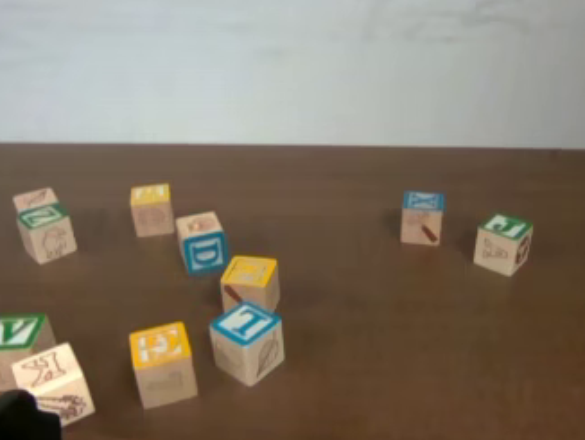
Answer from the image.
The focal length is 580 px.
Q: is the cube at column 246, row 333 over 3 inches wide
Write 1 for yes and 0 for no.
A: 0
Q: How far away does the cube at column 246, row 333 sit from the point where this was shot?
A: 12.9 inches.
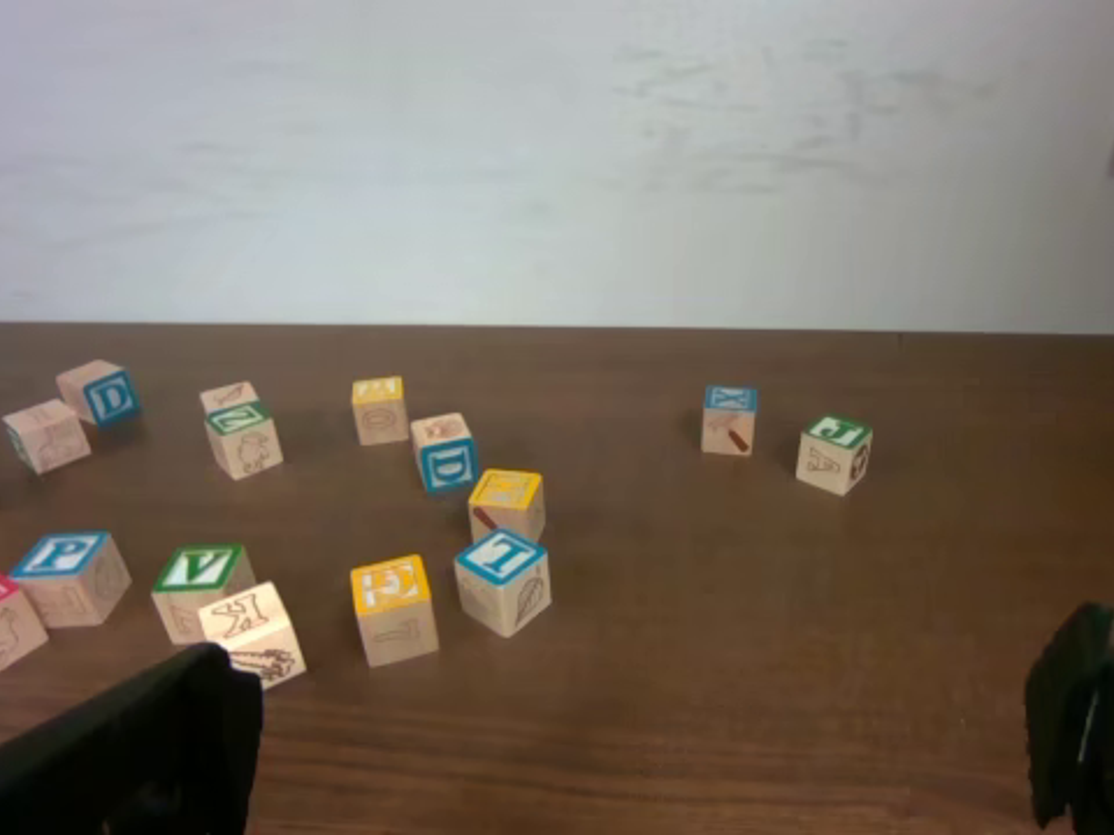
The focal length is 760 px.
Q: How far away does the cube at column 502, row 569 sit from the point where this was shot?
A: 12.8 inches.
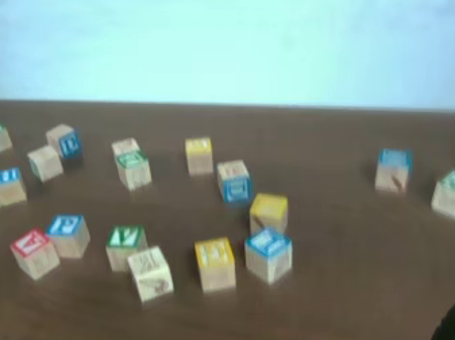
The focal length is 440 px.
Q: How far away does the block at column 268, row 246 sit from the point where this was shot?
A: 15.1 inches.
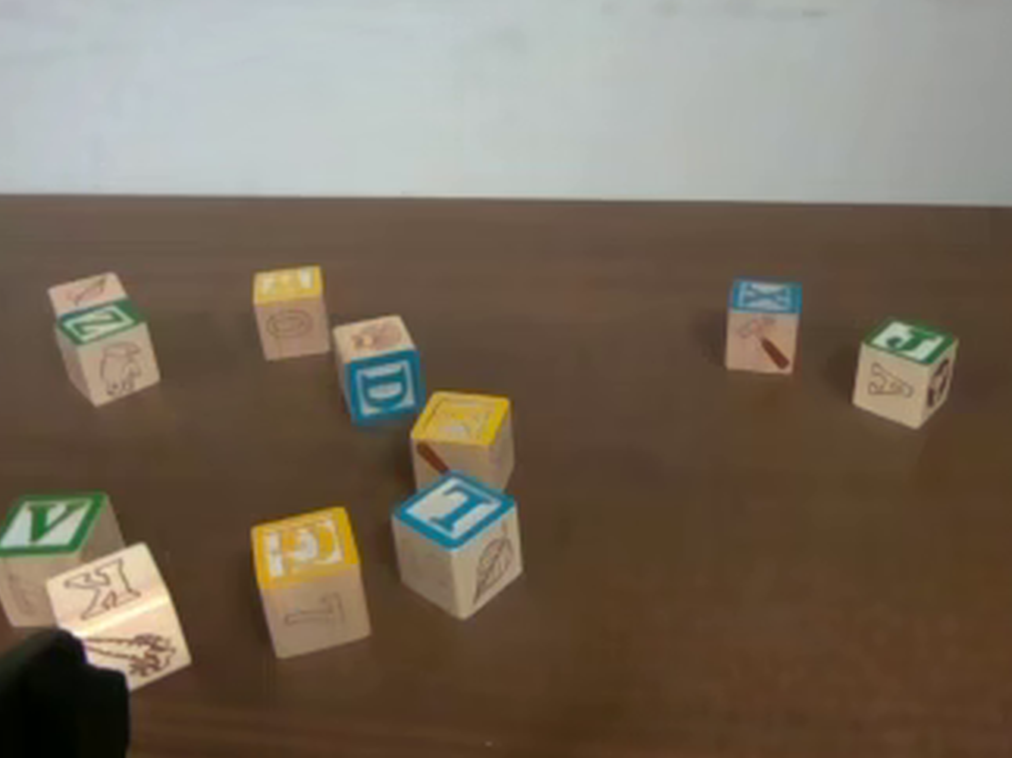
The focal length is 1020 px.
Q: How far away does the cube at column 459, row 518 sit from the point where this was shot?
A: 13.0 inches.
